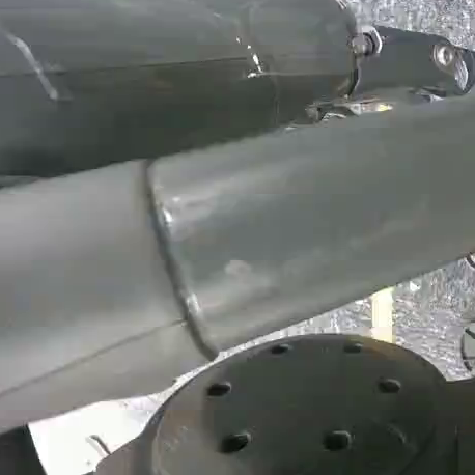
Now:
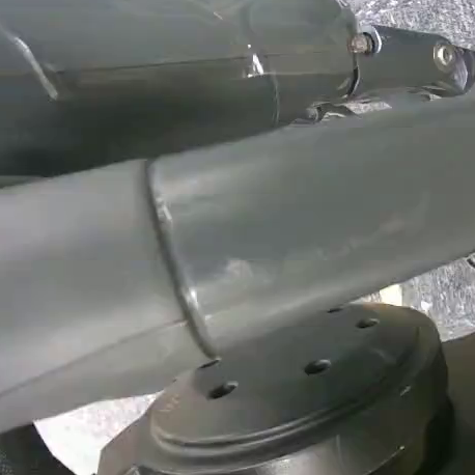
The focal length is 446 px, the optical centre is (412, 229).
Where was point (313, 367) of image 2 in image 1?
[333, 441]
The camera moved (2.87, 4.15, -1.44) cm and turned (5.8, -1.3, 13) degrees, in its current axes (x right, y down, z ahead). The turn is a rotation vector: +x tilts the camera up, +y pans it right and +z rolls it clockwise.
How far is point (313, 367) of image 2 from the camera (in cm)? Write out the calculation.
Same point in image 1: (333, 441)
Lens distortion: small
Without the rotation = (333, 441) rotated by (-5.8, 1.3, -13) degrees = (397, 511)
Parallax in y = 511 - 367 = 144 px
Pixels from centre = 511 - 229 = 282 px
Depth = (focal length × move down - pixels from centre × move ahead) / parallax = (446 × 4.15 - 282 × (-1.44)) / 144 = (1850.9 - (-406.08)) / 144 = 2256.98 / 144 = 15.7 cm
